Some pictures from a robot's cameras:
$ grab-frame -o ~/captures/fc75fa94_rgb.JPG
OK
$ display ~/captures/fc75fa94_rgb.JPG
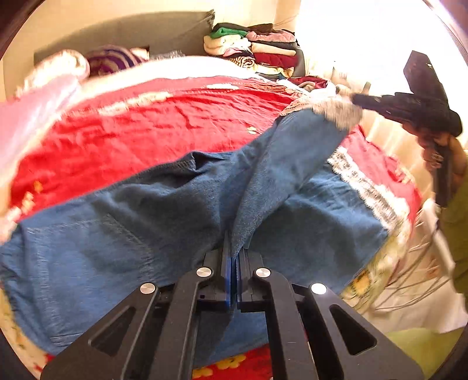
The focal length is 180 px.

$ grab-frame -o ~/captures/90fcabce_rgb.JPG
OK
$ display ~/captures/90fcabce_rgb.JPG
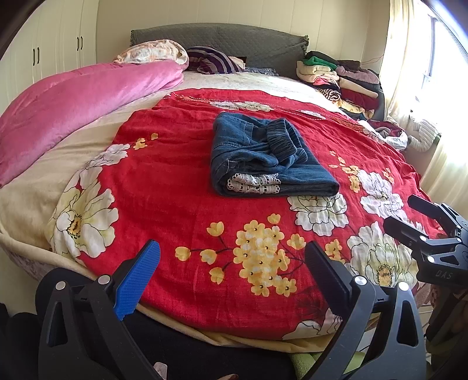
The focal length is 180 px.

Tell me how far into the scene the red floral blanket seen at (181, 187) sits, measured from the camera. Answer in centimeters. 23.3 cm
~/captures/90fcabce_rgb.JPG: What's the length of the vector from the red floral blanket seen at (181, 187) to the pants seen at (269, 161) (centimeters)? 11.9 cm
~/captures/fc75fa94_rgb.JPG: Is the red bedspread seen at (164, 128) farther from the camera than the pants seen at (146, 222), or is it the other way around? The red bedspread
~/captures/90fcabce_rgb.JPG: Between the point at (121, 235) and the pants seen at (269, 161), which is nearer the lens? The point at (121, 235)
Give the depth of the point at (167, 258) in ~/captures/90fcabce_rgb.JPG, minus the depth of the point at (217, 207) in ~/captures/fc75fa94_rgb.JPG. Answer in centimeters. 2.4 cm
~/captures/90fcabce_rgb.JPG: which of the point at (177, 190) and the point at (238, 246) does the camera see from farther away The point at (177, 190)
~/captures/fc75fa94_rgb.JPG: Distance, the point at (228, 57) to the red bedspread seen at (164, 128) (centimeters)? 155.6 cm
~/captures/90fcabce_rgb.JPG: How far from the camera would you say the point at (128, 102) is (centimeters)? 56.4 cm
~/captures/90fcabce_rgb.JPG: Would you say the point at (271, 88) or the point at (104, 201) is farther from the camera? The point at (271, 88)
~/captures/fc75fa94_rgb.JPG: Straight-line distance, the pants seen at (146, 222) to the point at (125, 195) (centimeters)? 3.5 cm
